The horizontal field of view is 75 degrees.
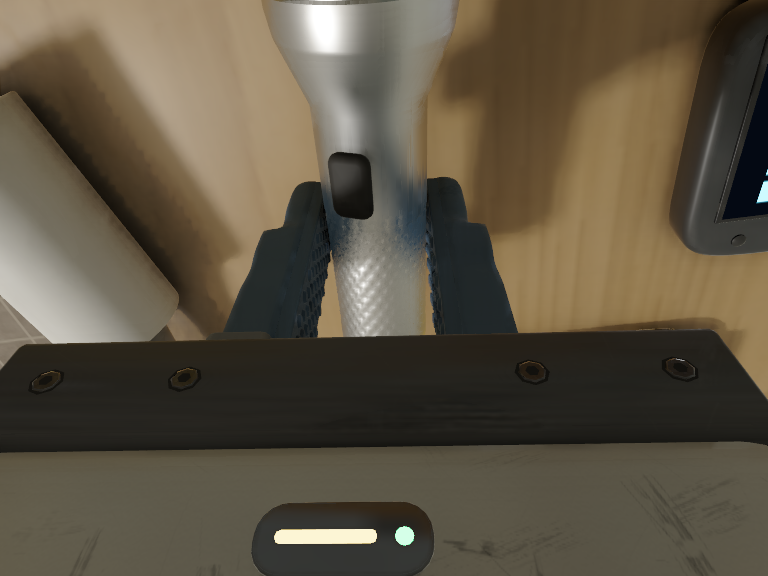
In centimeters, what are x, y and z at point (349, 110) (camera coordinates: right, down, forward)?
(-0.8, -4.0, 11.3)

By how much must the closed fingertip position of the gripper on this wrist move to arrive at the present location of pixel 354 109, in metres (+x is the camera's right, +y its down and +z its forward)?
(-0.005, -0.014, -0.049)

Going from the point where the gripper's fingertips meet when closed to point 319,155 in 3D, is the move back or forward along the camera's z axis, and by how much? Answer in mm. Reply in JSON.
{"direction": "back", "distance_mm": 32}

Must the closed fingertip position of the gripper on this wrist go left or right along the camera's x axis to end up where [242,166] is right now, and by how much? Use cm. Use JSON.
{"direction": "left", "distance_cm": 5.7}

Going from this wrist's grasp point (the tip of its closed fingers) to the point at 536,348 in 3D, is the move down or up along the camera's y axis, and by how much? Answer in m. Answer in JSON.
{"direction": "down", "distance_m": 0.035}

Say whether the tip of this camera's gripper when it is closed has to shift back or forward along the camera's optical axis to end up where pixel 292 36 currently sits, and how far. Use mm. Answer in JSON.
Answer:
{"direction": "back", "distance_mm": 59}

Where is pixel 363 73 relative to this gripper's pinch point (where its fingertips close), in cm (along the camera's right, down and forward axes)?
(-0.2, -1.9, -5.7)

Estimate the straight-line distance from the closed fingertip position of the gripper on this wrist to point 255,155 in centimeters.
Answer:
7.3

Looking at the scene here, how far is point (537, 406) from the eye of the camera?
67 mm

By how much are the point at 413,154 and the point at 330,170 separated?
2.1 cm

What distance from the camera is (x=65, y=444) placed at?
2.59 inches

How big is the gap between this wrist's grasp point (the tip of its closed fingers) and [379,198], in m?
0.033

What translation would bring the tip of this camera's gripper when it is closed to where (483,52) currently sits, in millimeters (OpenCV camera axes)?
(38, -59, 20)

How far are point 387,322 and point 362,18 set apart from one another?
8.9cm

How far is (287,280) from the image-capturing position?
11.3 centimetres

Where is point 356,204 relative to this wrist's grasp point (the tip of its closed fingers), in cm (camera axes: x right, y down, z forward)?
(-0.5, 0.5, -3.5)

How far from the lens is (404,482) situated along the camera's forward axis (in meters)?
0.058

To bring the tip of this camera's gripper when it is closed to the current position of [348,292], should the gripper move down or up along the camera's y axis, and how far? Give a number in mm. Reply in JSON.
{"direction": "down", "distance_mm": 27}

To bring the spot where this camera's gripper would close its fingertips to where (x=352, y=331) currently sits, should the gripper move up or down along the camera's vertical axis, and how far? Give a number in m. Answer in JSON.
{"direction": "down", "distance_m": 0.040}
